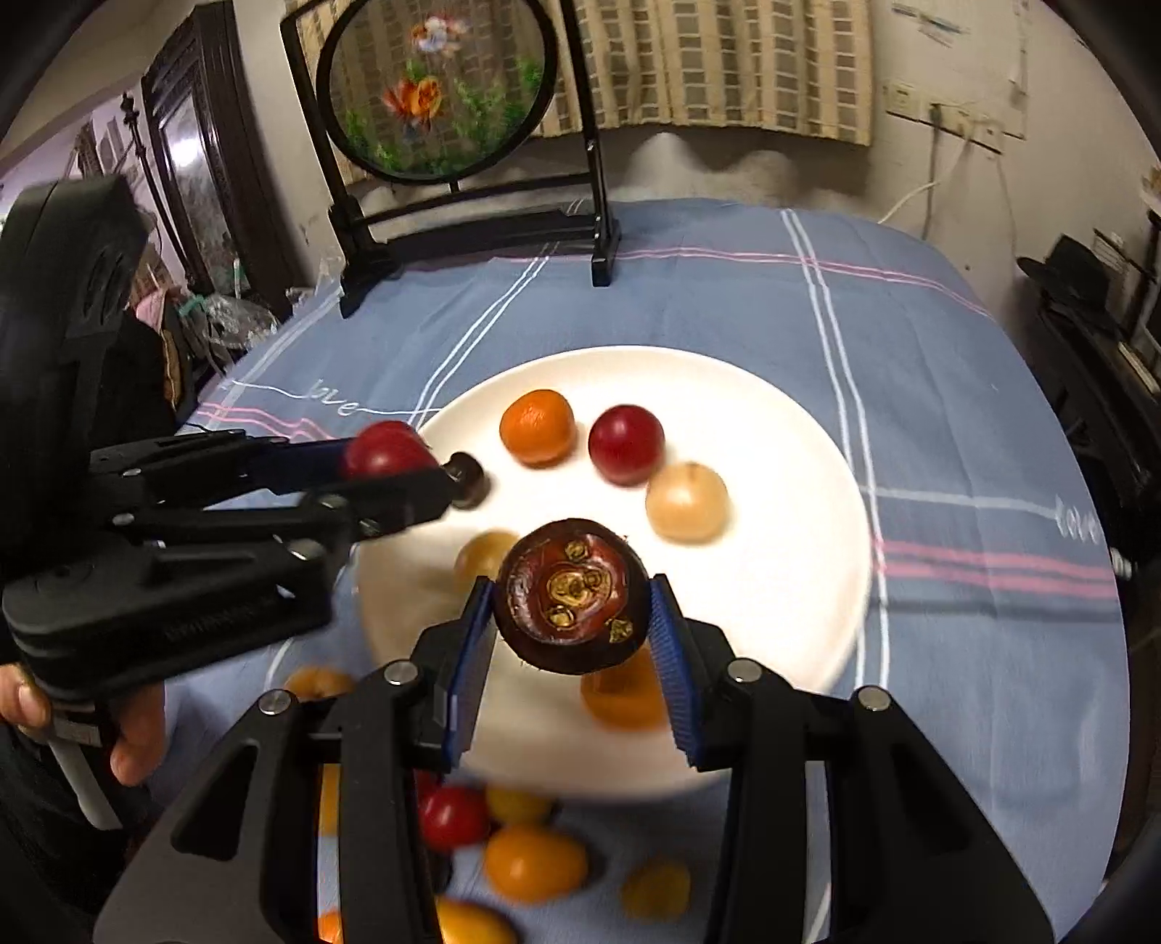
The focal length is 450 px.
Tell me if the dark purple mangosteen @ (572, 594) is wider than 0.026 metres. Format: JSON
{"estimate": true}

Of the dark purple mangosteen @ (572, 594) and the plate @ (799, 451), which is a longer way from the camera? Format: JSON
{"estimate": "plate"}

Straight-line distance, the dark purple mangosteen @ (572, 594) to the plate @ (799, 451) in m? Round it. Format: JSON
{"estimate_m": 0.17}

